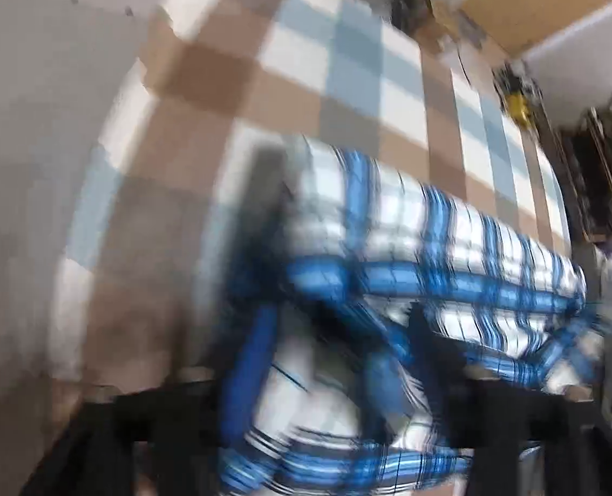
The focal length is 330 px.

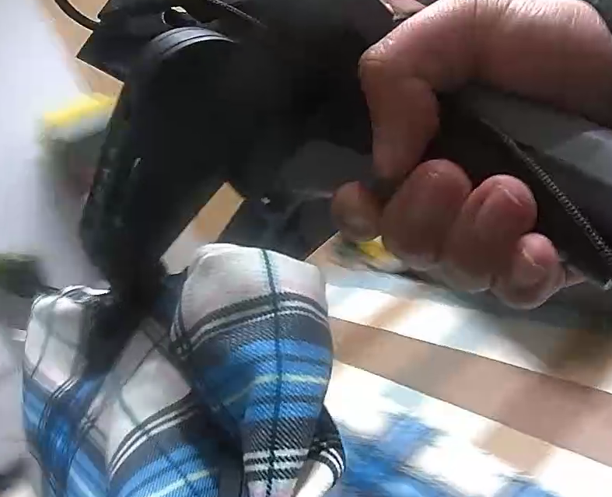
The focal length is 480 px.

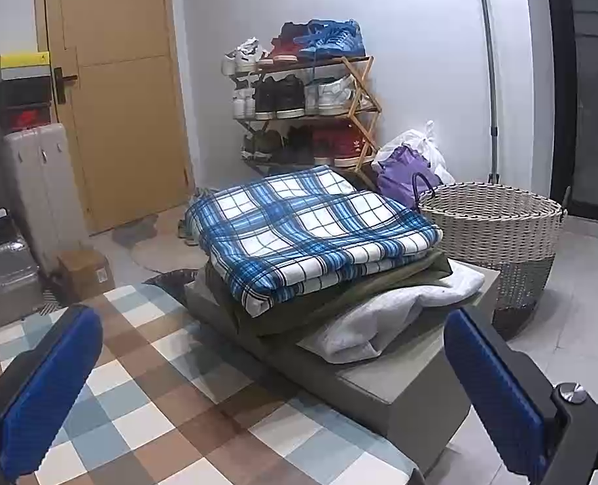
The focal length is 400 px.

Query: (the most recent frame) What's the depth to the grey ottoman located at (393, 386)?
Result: about 40.2 cm
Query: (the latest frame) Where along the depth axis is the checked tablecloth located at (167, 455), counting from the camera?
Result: about 38.0 cm
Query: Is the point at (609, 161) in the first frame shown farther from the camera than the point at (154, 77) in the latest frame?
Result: no
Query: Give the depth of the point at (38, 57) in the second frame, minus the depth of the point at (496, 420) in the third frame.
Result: 179.7 cm
